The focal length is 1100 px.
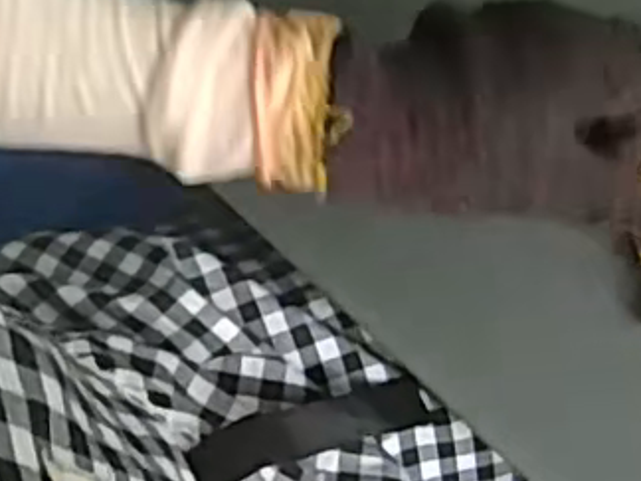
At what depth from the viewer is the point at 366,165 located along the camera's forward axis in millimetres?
391

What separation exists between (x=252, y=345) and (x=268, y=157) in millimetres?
152

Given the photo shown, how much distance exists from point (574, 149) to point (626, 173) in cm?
2.1

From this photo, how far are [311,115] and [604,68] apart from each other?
0.103 metres

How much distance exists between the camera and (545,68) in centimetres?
38.3

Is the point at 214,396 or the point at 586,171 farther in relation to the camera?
the point at 214,396

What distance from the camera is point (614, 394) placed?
47.8 centimetres

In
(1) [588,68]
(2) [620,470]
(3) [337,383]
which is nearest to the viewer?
(1) [588,68]

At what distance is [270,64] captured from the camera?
38.2cm

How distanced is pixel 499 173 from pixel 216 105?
0.330ft

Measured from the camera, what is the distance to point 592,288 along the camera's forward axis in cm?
48.8

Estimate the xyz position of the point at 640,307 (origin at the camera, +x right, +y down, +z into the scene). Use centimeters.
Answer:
(14.2, 3.0, 48.0)

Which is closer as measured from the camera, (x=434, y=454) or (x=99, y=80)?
(x=99, y=80)

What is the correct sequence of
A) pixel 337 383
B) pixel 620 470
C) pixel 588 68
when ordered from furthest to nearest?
pixel 337 383
pixel 620 470
pixel 588 68

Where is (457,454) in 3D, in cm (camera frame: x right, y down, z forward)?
(7.1, 11.1, 56.5)

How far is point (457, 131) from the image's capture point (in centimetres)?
38.5

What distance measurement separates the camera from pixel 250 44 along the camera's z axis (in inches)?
15.15

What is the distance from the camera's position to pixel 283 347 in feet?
1.750

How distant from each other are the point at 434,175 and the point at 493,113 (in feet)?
0.098

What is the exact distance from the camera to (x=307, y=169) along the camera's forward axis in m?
0.395

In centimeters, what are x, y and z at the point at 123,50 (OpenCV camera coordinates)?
(-6.6, -6.4, 38.1)

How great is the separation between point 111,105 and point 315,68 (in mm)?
71

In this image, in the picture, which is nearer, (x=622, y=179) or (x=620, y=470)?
(x=622, y=179)
